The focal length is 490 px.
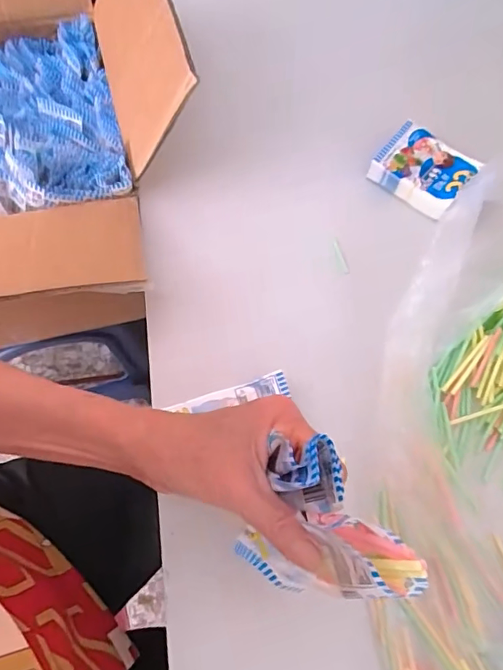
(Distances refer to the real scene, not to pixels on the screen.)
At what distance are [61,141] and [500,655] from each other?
0.56 meters

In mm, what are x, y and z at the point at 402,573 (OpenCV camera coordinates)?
(64, 102, 210)

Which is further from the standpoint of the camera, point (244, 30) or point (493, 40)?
point (244, 30)

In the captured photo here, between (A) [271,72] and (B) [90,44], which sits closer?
(B) [90,44]

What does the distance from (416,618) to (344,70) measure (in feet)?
3.45

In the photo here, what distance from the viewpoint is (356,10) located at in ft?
3.22

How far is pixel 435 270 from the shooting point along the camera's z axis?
36.2 centimetres

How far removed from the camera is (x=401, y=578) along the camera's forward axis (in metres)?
0.21

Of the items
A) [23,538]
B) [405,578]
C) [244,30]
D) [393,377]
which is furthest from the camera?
[244,30]

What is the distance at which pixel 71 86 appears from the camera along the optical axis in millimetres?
554

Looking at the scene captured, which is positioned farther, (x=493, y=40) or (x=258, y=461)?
(x=493, y=40)

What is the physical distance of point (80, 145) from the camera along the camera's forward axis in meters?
0.49

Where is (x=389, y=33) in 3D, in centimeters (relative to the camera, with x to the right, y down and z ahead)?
(27.4, -60.1, 98.1)

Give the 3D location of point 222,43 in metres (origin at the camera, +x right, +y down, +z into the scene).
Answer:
(-0.062, -0.631, 1.068)

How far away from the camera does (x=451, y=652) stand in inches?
12.88

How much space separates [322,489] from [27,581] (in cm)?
24.3

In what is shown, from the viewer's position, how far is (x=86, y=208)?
452 millimetres

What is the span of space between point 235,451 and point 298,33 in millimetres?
1048

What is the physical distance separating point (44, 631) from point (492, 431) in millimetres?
364

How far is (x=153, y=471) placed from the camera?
0.877 ft

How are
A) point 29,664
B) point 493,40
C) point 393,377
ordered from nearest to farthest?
1. point 29,664
2. point 393,377
3. point 493,40

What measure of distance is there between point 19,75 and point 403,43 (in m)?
0.76

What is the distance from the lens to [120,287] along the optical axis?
0.38 metres
